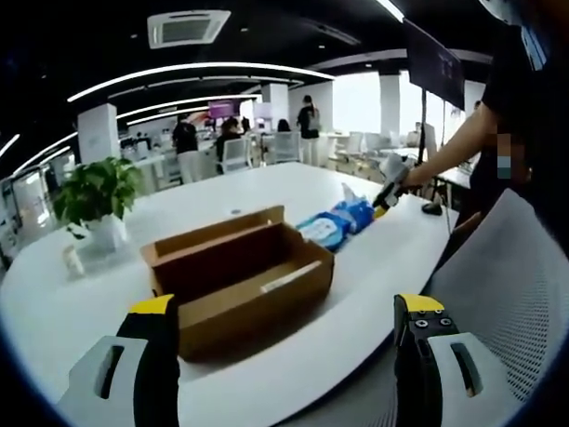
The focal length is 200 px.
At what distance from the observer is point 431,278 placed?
0.334 metres

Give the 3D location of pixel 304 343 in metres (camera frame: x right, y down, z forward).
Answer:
(0.030, 0.202, 0.256)

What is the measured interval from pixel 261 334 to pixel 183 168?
114.12 inches

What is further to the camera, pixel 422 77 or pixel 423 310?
pixel 422 77

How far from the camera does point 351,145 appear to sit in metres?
4.069

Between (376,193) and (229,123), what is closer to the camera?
(376,193)

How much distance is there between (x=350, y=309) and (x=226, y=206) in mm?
588

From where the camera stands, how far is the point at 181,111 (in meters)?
5.326

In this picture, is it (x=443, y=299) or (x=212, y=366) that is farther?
(x=443, y=299)

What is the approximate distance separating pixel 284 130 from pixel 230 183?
9.028ft

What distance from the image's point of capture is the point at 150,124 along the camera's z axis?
190.49 inches

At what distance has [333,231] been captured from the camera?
483 millimetres

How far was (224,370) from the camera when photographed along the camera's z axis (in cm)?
21.0

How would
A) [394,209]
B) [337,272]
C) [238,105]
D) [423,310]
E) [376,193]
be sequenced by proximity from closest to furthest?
[423,310]
[337,272]
[394,209]
[376,193]
[238,105]

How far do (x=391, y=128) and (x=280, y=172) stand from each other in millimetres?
4496

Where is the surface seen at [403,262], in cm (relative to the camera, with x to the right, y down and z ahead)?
(28.2, 11.9, 39.9)

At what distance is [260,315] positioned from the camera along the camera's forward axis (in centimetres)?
26.1

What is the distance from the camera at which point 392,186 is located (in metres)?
0.519

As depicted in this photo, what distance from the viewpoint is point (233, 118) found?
2.694 metres

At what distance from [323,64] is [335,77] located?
903 mm

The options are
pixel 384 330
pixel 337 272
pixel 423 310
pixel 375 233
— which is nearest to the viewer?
pixel 423 310

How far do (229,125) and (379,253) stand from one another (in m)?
2.849

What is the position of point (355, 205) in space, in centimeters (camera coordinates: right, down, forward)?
(20.7, -2.4, 54.9)
